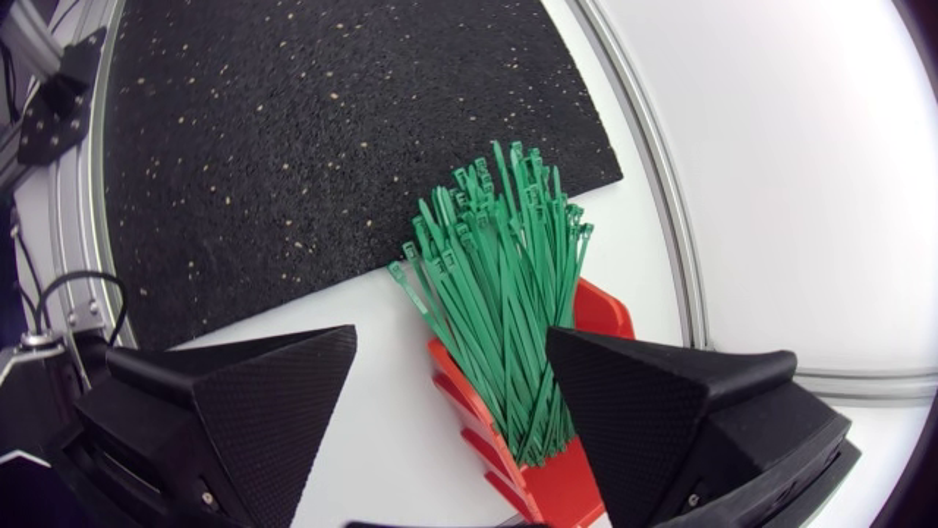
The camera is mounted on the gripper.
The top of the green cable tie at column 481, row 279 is 100 mm above the table.
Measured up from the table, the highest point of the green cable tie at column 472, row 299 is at 95 mm.
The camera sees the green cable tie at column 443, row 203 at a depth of 218 mm.
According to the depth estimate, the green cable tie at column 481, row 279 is 234 mm from the camera.
